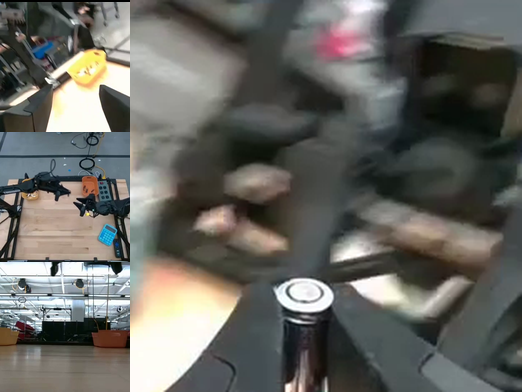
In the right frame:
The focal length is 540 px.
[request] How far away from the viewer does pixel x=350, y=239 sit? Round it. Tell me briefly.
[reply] Roughly 0.22 meters.
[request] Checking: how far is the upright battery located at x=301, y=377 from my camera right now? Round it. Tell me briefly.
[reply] I'd say 0.09 meters.
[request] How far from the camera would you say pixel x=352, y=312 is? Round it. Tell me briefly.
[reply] 0.09 meters.
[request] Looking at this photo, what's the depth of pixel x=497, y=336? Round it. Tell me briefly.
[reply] Approximately 0.18 meters.
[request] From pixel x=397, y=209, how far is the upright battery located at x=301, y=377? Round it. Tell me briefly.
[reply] Around 0.13 meters, point to point.
